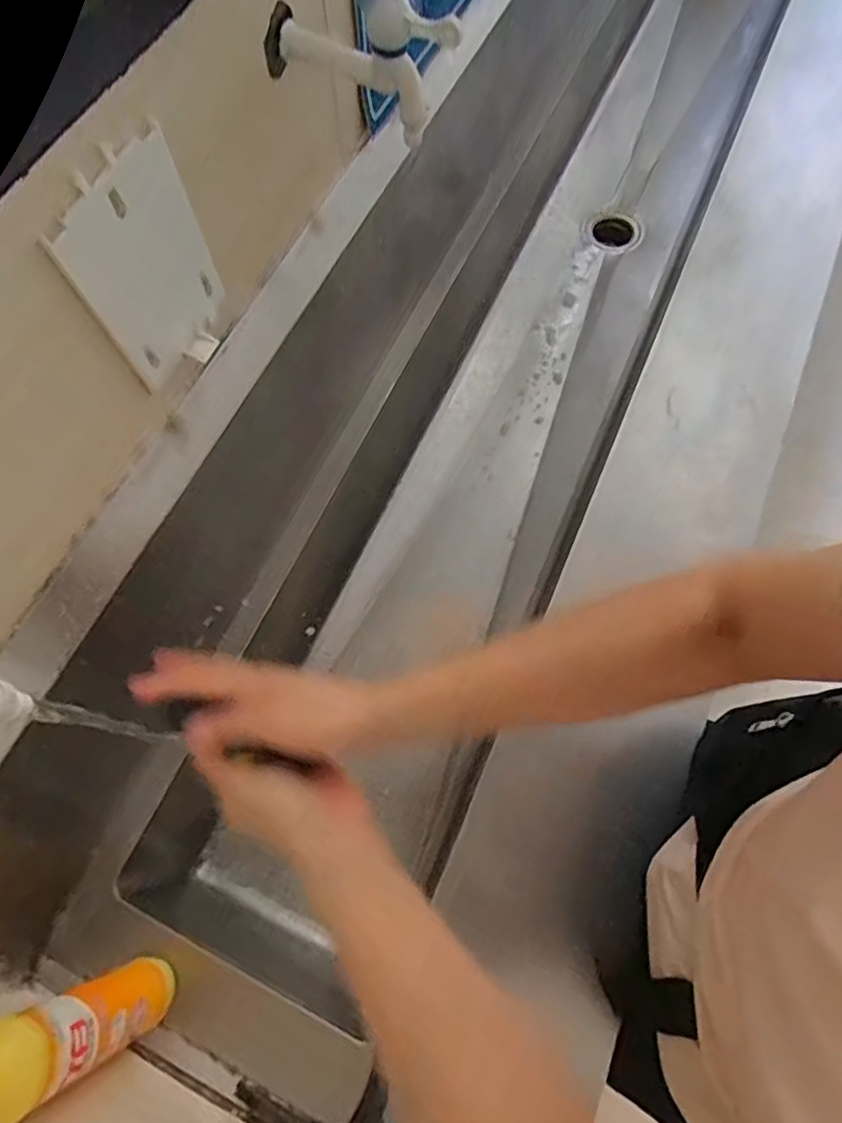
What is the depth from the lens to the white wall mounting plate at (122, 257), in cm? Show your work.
Edges: (104, 144), (205, 363)
True span across the view: about 17.0 cm
Span in the image = sqrt((205 - 104)^2 + (363 - 144)^2) = 241 px
Focal length: about 590 px
Distance from the camera = focal length * true span / span in the image = 590 * 17.0 / 241 = 41.6 cm
